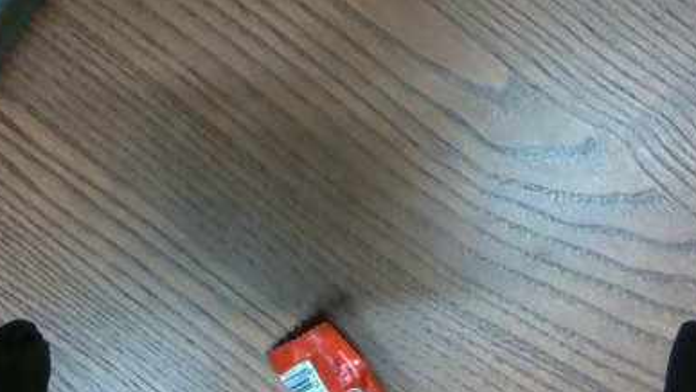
Along the camera's viewing axis, the surface at (x=606, y=285) is 225 millimetres out.
The distance of the surface at (x=428, y=234) from the surface at (x=272, y=313) is about 68 millimetres.
The Euclidean distance from the surface at (x=178, y=63) to the surface at (x=18, y=380) measures 150 millimetres.
Of the surface at (x=18, y=380) and the surface at (x=178, y=63), the one in front from the camera's view is the surface at (x=18, y=380).
The vector from the surface at (x=606, y=285) to the surface at (x=612, y=241) has a length of 17 millimetres.
From the lens, the surface at (x=445, y=94) is about 216 millimetres away.
From the viewpoint of this photo, the surface at (x=428, y=234) is 225 millimetres away.
